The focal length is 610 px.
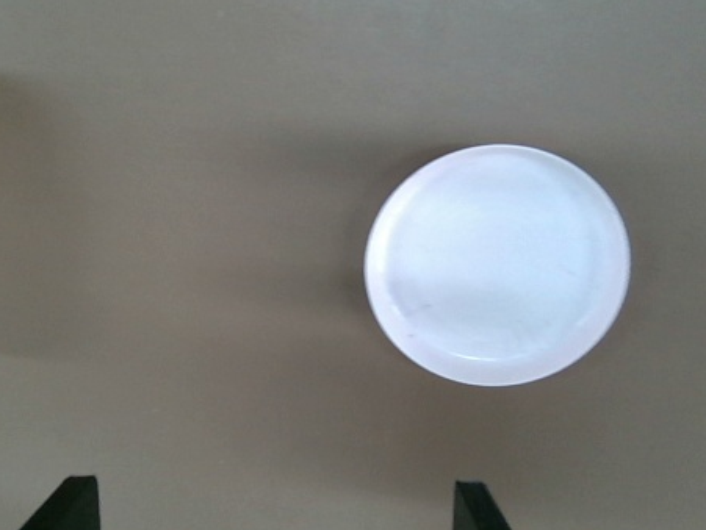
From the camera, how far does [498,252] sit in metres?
0.453

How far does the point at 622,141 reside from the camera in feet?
1.379

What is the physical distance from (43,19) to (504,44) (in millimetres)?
343

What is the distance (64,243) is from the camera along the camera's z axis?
1.670 ft

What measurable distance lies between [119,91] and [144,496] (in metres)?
0.386

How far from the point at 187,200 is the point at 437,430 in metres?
0.282

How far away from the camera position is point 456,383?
0.496 meters

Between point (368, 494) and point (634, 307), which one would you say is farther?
point (368, 494)

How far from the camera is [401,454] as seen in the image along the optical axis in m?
0.525

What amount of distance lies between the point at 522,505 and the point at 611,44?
371mm

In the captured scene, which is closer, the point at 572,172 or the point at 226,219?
the point at 572,172

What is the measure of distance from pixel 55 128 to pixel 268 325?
236 mm

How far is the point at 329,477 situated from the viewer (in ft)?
1.783

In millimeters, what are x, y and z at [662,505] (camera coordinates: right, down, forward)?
(253, 197, 502)

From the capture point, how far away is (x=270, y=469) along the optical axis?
1.809 ft

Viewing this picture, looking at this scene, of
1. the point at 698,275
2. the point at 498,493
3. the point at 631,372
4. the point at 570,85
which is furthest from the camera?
the point at 498,493

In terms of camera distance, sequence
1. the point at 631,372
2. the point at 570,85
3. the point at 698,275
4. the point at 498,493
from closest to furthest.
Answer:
the point at 570,85 → the point at 698,275 → the point at 631,372 → the point at 498,493

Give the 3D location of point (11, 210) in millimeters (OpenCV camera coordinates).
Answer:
(-295, -48, 507)

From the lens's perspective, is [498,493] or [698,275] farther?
[498,493]

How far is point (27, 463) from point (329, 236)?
0.406 meters

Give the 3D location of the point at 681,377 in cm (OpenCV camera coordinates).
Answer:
(24.8, 8.5, 46.6)

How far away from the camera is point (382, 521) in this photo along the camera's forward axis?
0.550 meters

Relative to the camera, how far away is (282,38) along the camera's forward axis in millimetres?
431
